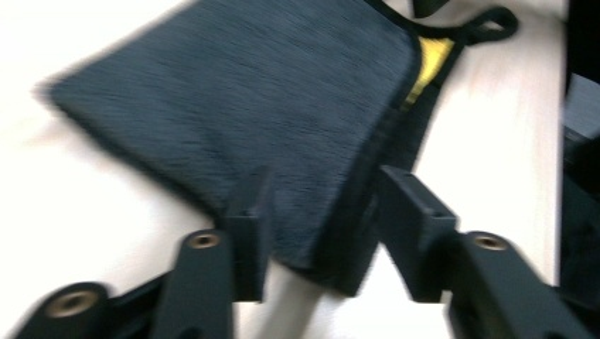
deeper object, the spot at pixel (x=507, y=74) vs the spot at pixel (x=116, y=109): The spot at pixel (x=507, y=74)
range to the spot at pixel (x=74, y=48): 16.9 cm
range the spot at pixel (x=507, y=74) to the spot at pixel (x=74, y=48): 29.6 cm
